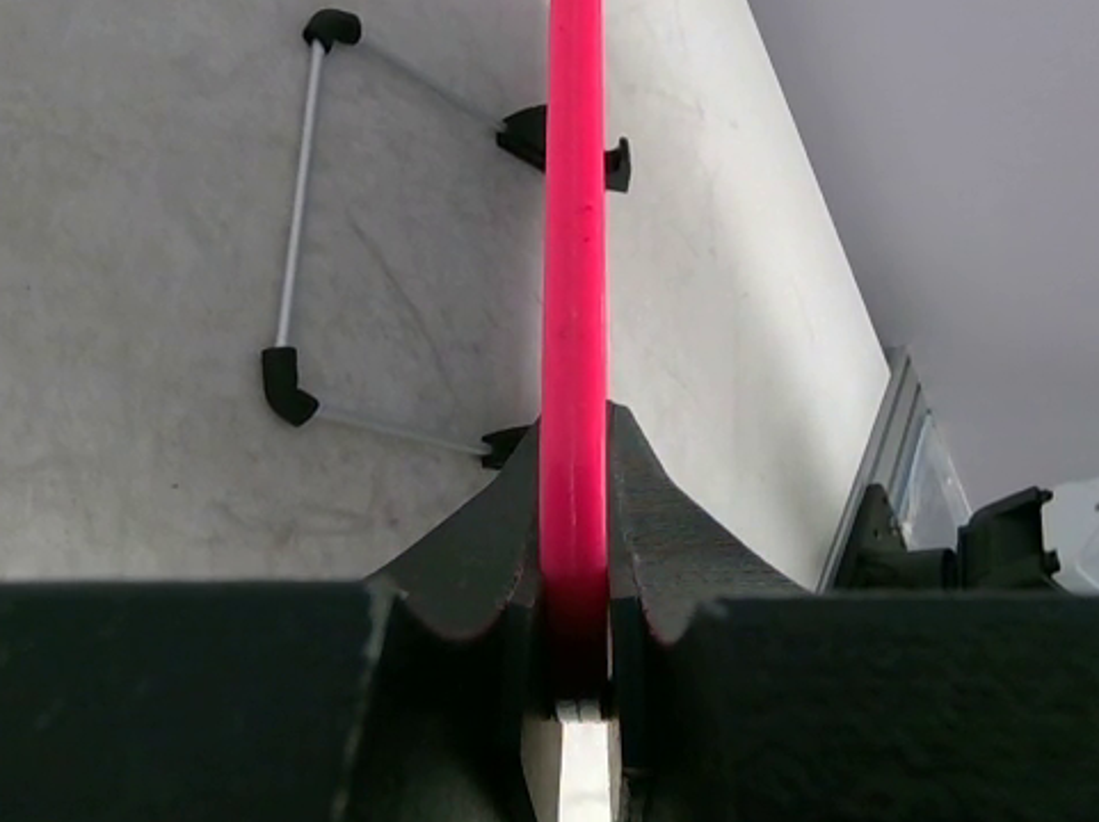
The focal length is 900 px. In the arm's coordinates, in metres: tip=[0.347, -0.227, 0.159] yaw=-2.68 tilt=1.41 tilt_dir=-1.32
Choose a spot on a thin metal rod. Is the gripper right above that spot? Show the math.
Thin metal rod: at (316, 51)
Going straight down, the gripper lands at: (139, 533)
Error right in the picture ≈ 0.026 m
Error up in the picture ≈ 0.176 m
Picture right, in the arm's axes = (cos(yaw), sin(yaw)) = (cos(-2.68), sin(-2.68)) = (-0.895, -0.445)
Picture up, in the arm's axes = (-sin(yaw), cos(yaw)) = (0.445, -0.895)
Move = error right × picture right + error up × picture up = 0.026 × (-0.895, -0.445) + 0.176 × (0.445, -0.895) = (0.055, -0.169) m
New position = tip + move = (0.347, -0.227) + (0.055, -0.169) = (0.402, -0.396) m
Length of the move = √(0.055² + (-0.169)²) = 0.178 m
Lined up (within 0.02 m)? 0.178 ≥ 0.02, so no
